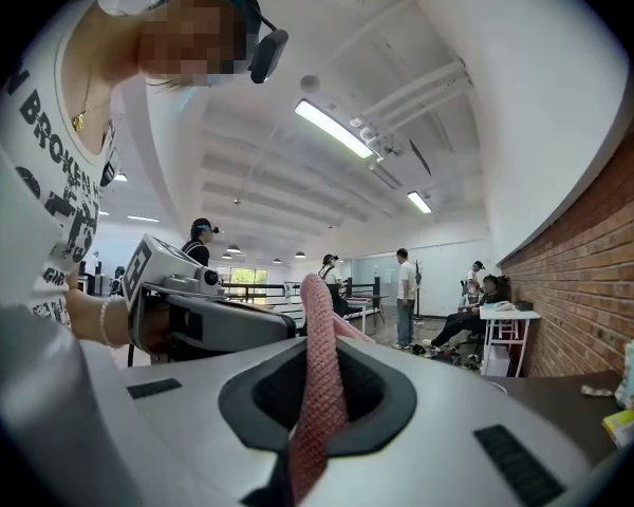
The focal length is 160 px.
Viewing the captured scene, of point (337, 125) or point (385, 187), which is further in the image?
point (385, 187)

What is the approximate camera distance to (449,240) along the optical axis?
3733 millimetres

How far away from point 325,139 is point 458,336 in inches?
171.61

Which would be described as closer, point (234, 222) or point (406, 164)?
point (406, 164)

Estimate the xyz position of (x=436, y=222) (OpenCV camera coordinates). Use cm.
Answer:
(362.2, -96.4, 406.4)

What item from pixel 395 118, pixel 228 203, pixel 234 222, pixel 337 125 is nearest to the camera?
pixel 395 118

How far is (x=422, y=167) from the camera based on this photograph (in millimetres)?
2111

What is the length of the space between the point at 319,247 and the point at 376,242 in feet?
6.95

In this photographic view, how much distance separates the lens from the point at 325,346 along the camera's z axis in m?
0.08

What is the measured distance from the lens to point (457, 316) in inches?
78.69

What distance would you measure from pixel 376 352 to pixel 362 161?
3517 millimetres

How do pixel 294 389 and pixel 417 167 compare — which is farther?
pixel 417 167

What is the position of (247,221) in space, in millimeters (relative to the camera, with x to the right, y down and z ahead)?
(-2419, -1128, 5282)

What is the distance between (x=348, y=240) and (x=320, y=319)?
6.04 metres

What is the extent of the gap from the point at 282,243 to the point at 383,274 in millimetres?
3812

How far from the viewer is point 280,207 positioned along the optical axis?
15.670 feet

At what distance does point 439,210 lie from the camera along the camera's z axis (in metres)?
4.00

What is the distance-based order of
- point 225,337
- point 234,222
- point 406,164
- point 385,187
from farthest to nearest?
1. point 234,222
2. point 385,187
3. point 406,164
4. point 225,337

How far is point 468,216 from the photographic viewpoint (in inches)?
129.69

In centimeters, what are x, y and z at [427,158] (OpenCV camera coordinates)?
(198.2, -173.4, 227.3)

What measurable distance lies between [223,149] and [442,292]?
641.2cm

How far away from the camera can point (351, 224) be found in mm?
6061

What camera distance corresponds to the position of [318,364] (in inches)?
2.89
